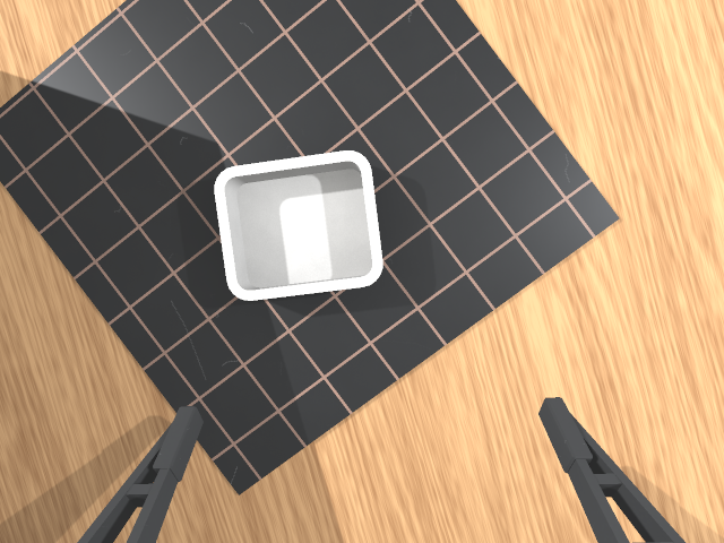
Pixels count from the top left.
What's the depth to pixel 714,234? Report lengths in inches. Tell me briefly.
Roughly 9 inches from the viewpoint.
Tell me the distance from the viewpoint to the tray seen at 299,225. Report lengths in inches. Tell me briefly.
Approximately 9 inches.
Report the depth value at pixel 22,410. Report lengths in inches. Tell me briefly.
10 inches or so.
